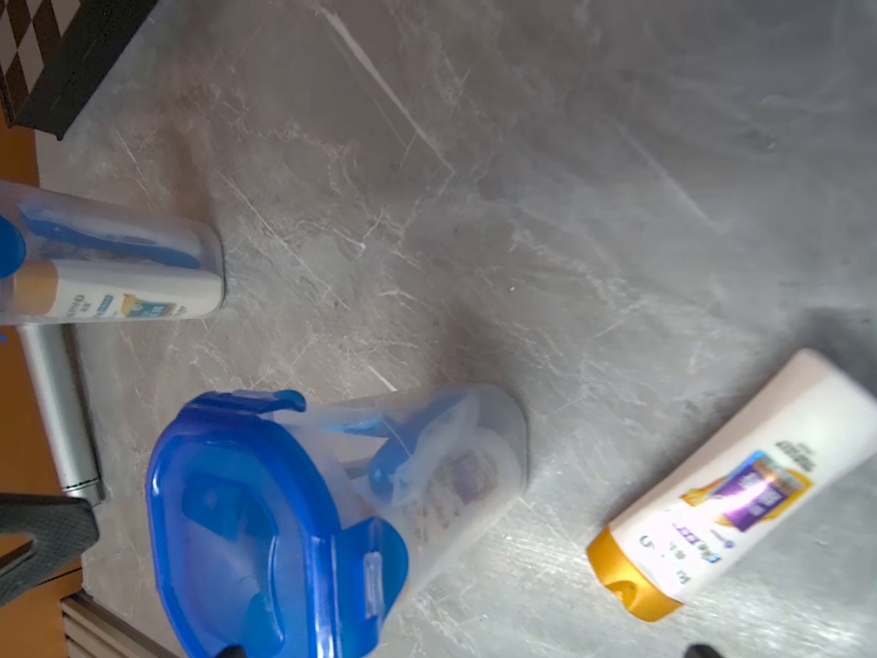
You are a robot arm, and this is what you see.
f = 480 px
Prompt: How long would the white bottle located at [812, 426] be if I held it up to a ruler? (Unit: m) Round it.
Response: 0.12

